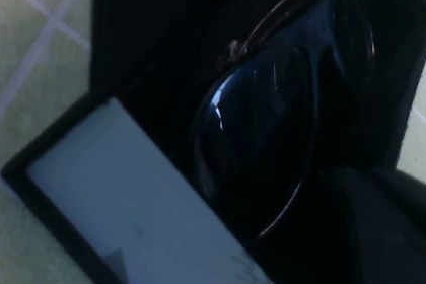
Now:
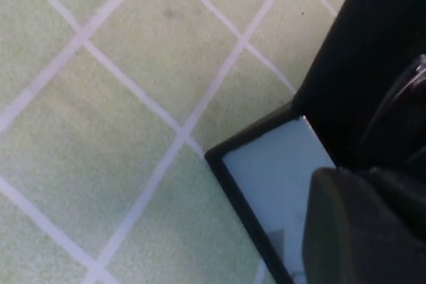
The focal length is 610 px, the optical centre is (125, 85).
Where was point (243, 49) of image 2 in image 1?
[56, 31]
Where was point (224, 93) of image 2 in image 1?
[29, 91]
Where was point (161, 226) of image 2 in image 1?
out of view
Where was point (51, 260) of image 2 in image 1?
out of view
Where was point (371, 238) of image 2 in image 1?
on the gripper
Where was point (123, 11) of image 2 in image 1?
out of view
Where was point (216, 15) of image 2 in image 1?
out of view
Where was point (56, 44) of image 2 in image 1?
out of view
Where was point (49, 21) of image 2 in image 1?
out of view
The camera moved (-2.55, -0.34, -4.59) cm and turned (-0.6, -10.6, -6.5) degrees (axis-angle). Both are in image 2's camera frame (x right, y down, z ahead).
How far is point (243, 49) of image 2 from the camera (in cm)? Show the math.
Match in image 1: (56, 31)
Lens distortion: small
With the camera's turn undone = (56, 31) rotated by (0.6, 10.6, 6.5) degrees = (176, 24)
Disparity in x = 176 - 243 = -67 px
Pixels from centre = 176 - 125 = 51 px
Depth = (focal length · move right - pixels from centre · move ahead) / disparity = (610 · (-2.55) - 51 · (-4.59)) / (-67) = (-1555.5 - (-234.09)) / (-67) = -1321.41 / (-67) = 19.7 cm
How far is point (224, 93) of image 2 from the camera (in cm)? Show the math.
Match in image 1: (29, 91)
Lens distortion: small
With the camera's turn undone = (29, 91) rotated by (0.6, 10.6, 6.5) degrees = (143, 80)
Disparity in x = 143 - 224 = -81 px
Pixels from centre = 143 - 125 = 18 px
Depth = (focal length · move right - pixels from centre · move ahead) / disparity = (610 · (-2.55) - 18 · (-4.59)) / (-81) = (-1555.5 - (-82.62)) / (-81) = -1472.88 / (-81) = 18.2 cm
